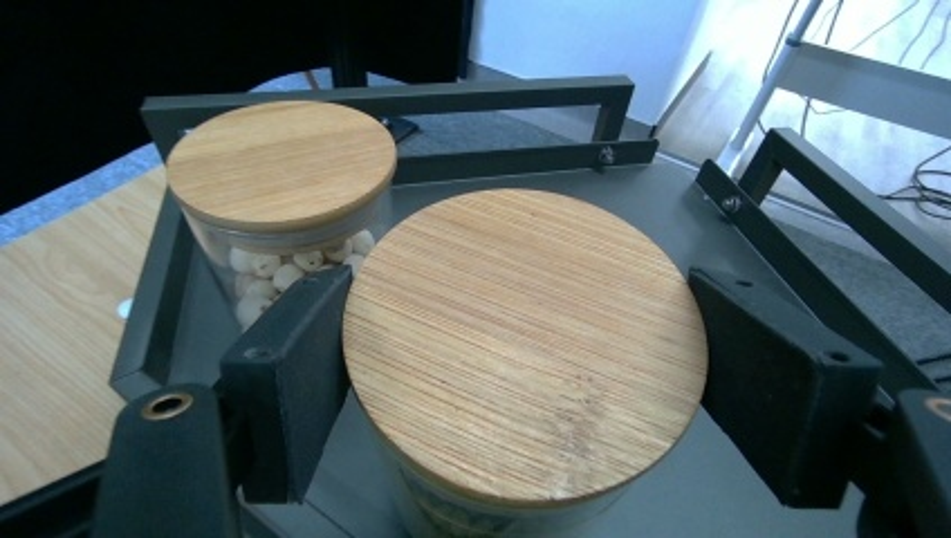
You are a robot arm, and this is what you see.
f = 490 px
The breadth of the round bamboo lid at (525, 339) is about 6 centimetres.
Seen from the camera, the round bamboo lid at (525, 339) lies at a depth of 9 centimetres.
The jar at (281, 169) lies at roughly 14 centimetres from the camera.
